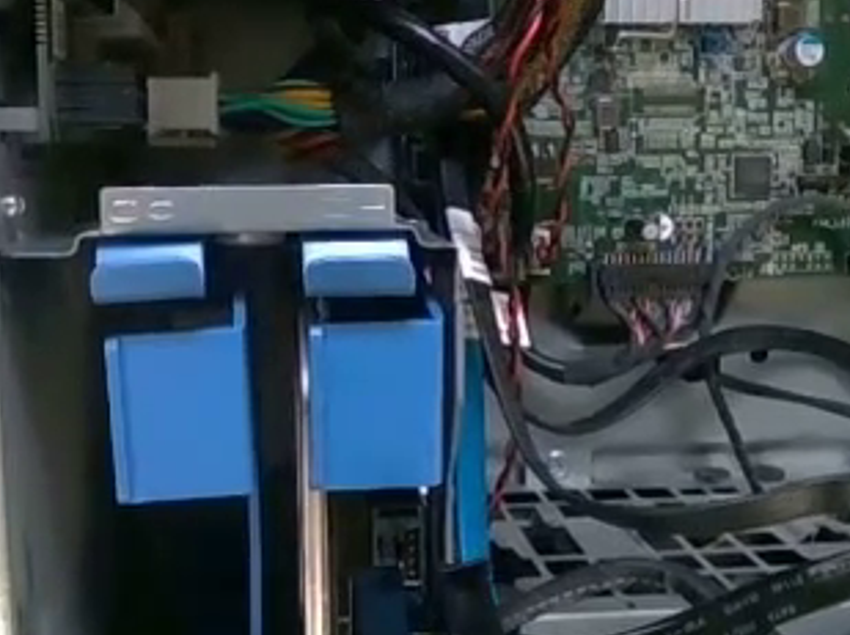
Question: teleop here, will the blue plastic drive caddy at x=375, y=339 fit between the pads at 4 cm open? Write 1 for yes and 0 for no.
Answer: 1

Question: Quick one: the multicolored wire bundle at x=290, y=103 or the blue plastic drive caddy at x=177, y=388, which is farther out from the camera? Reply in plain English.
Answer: the multicolored wire bundle

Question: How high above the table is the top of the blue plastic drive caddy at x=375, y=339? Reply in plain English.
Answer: It reaches 15.2 cm.

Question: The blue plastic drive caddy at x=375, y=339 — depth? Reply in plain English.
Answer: The depth is 16.6 cm.

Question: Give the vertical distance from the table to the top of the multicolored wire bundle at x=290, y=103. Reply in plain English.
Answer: It reaches 8.5 cm.

